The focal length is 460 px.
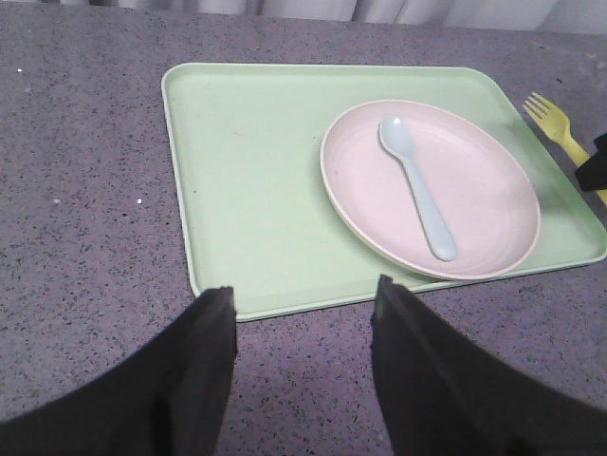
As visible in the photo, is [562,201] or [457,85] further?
[457,85]

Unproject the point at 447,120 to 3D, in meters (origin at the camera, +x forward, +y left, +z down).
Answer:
(0.465, -0.143, -0.086)

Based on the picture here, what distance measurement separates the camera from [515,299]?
379 mm

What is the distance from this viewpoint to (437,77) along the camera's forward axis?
21.53 inches

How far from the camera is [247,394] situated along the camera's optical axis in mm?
291

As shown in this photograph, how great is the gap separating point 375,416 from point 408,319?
0.23 metres

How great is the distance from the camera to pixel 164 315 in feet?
1.01

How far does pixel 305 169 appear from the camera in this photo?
41.4 cm

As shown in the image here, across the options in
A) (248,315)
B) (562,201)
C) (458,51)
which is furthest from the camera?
(458,51)

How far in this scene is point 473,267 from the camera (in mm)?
373

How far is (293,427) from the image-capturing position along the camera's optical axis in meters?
0.29

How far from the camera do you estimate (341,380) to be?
1.014ft

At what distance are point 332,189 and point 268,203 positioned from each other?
5.4cm

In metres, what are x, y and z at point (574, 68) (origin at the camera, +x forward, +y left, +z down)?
(0.638, -0.367, -0.188)

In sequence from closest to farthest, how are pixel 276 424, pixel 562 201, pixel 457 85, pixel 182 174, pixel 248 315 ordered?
pixel 276 424 < pixel 248 315 < pixel 182 174 < pixel 562 201 < pixel 457 85

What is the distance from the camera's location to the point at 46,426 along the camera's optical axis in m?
0.06

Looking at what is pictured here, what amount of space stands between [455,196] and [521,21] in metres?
0.40

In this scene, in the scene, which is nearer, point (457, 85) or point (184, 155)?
point (184, 155)

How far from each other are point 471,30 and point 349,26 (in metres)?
0.18

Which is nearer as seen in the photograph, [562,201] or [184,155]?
[184,155]

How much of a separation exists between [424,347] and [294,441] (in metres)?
0.23

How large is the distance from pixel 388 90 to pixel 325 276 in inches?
10.00

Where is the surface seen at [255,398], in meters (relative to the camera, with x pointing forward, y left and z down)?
(0.291, 0.030, 0.119)
